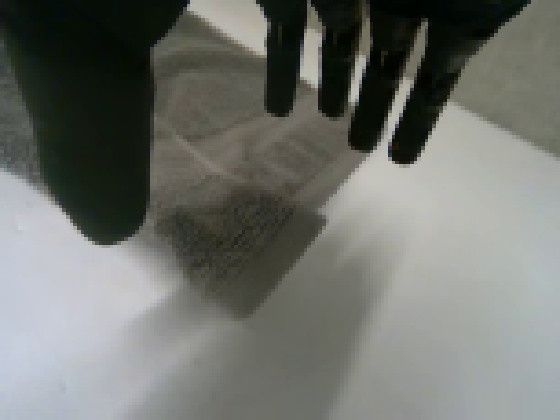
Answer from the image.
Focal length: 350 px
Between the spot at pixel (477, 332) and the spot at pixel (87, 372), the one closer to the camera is the spot at pixel (87, 372).
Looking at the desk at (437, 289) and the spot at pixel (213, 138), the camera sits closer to the desk at (437, 289).
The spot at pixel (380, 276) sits 23.1 centimetres from the camera.
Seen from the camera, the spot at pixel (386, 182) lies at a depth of 32.0 centimetres.
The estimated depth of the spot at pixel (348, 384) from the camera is 17.3 centimetres.
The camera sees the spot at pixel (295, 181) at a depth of 28.3 centimetres.
